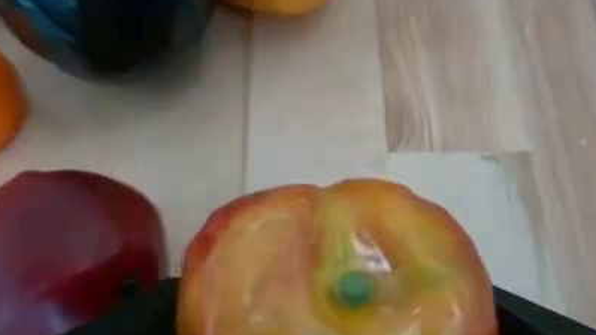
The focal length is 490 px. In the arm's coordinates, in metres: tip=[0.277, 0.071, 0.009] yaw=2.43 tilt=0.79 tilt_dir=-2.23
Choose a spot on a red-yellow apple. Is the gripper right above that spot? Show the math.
Red-yellow apple: at (339, 323)
Going straight down, the gripper lands at: (325, 298)
Error right in the picture ≈ 0.000 m
Error up in the picture ≈ -0.013 m
Picture right, in the arm's axes = (cos(yaw), sin(yaw)) = (cos(2.43), sin(2.43)) = (-0.757, 0.653)
Picture up, in the arm's axes = (-sin(yaw), cos(yaw)) = (-0.653, -0.757)
Move = error right × picture right + error up × picture up = 0.000 × (-0.757, 0.653) + (-0.013) × (-0.653, -0.757) = (0.008, 0.010) m
Target = tip + move = (0.277, 0.071) + (0.008, 0.010) = (0.285, 0.081) m
Distance to move = √(0.008² + 0.010²) = 0.013 m
Lined up (within 0.02 m)? 0.013 < 0.02, so yes
